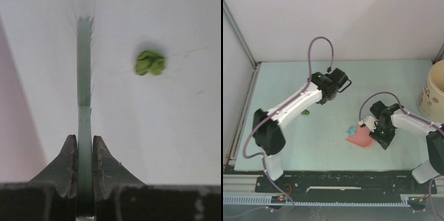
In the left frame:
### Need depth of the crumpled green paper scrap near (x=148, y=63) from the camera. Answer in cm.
30.5 cm.

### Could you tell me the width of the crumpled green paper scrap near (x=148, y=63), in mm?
39 mm.

